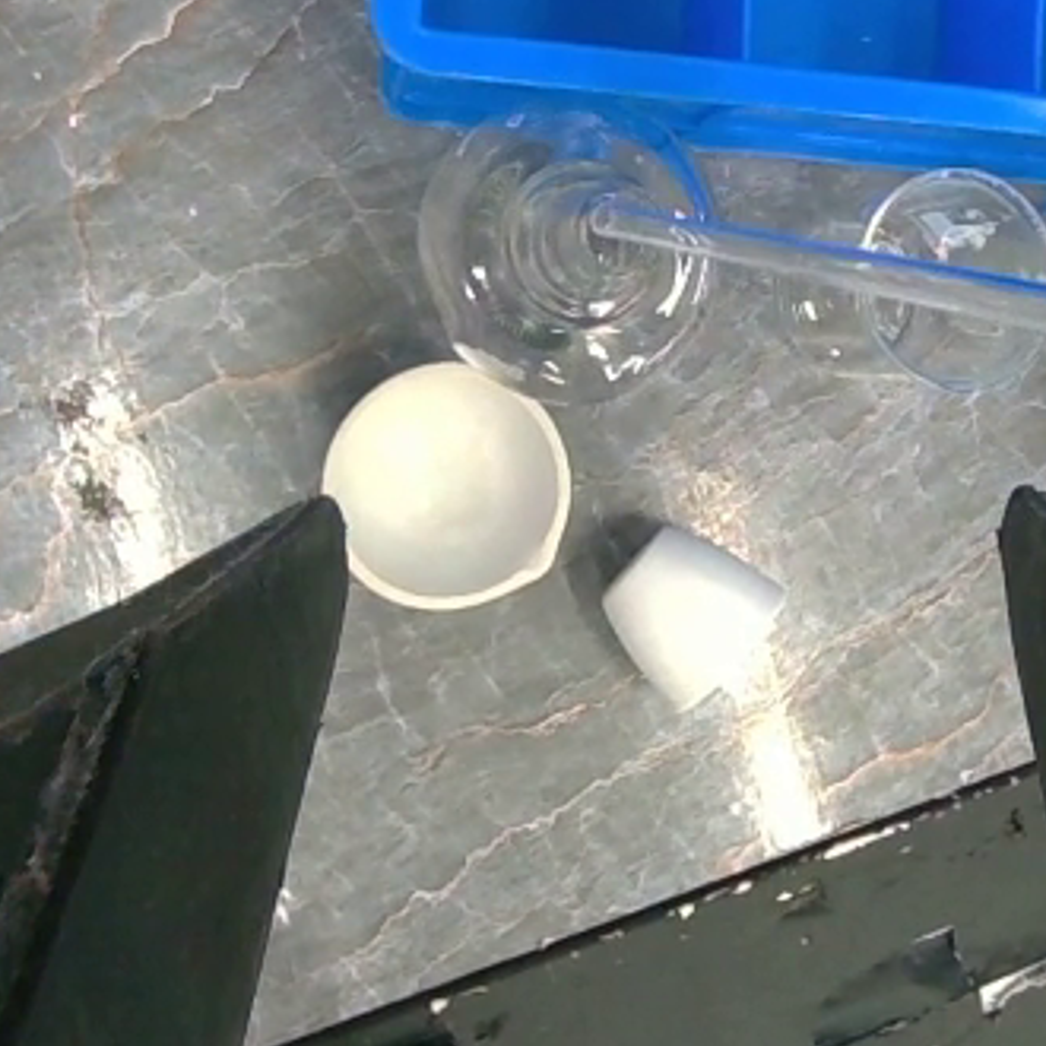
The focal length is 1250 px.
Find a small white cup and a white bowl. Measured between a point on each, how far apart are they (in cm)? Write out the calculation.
Small white cup: pixel (692, 613), depth ~ 33.3 cm
White bowl: pixel (448, 470), depth ~ 33.4 cm
Difference across the image ~ 7.6 cm
Depth difference = 33.4 - 33.3 = 0.1 cm
Straight-line distance = sqrt(difference across the image**2 + depth difference**2) = sqrt(7.6**2 + 0.1**2) = 7.6 cm
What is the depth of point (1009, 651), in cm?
40.2
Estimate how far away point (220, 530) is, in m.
0.334
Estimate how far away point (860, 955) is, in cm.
38.7
